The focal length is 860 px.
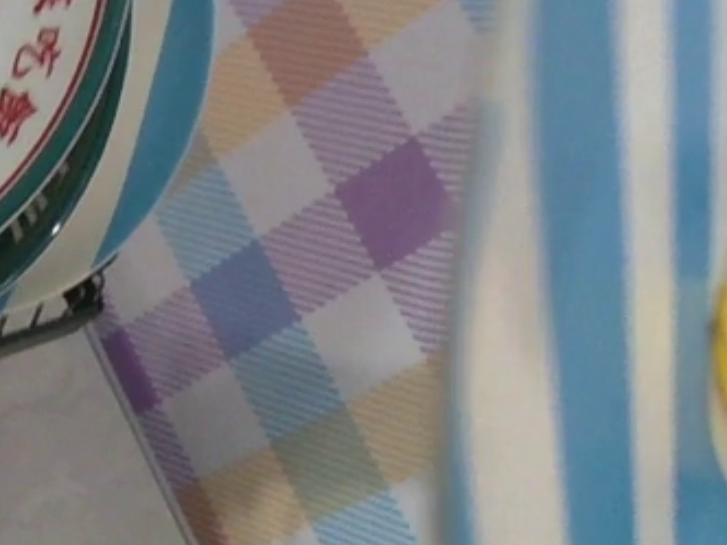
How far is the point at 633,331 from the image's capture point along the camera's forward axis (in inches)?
6.58

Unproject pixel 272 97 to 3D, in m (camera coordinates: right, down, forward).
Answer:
(-0.087, -0.164, 0.820)

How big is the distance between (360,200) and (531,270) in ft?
2.184

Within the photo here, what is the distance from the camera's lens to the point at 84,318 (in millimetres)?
360

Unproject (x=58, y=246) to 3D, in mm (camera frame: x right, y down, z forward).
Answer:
(-99, -9, 270)

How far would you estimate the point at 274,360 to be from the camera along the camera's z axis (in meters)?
0.817

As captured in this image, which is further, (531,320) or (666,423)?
(666,423)

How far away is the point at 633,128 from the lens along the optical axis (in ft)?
0.513

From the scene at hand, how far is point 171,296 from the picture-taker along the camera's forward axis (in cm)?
85.1

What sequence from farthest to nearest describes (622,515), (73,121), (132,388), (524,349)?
(132,388), (73,121), (622,515), (524,349)

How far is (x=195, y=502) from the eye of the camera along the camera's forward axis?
84.1 cm

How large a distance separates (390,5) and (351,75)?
6.8 centimetres

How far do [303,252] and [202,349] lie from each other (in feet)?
0.467

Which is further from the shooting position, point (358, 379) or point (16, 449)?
point (358, 379)

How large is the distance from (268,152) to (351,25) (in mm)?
136

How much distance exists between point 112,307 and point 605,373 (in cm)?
77.6

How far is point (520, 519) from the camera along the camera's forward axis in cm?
13.3

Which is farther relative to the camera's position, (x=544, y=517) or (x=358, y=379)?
(x=358, y=379)

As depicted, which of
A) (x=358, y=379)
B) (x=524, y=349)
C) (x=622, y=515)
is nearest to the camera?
(x=524, y=349)

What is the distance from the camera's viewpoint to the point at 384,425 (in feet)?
2.571

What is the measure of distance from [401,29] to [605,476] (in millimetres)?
670

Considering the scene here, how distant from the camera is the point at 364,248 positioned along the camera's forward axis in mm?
791

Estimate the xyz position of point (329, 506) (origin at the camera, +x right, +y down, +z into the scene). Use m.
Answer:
(-0.032, 0.221, 0.798)
